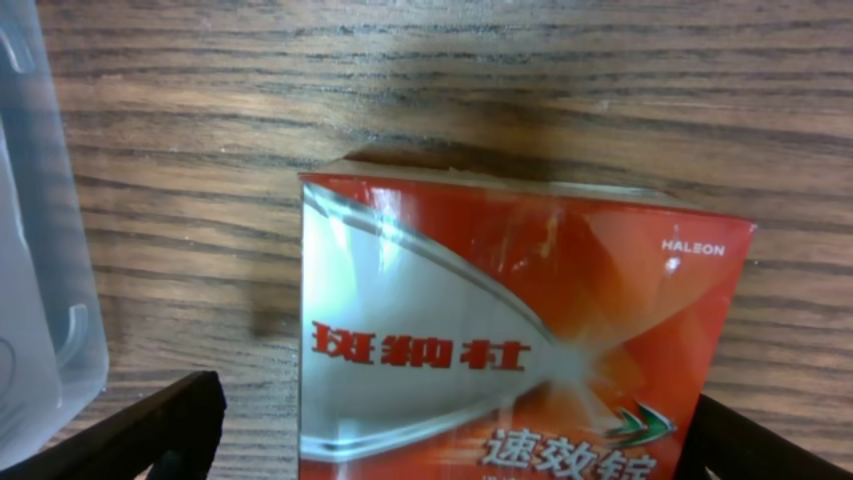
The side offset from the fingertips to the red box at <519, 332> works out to 16 millimeters right.
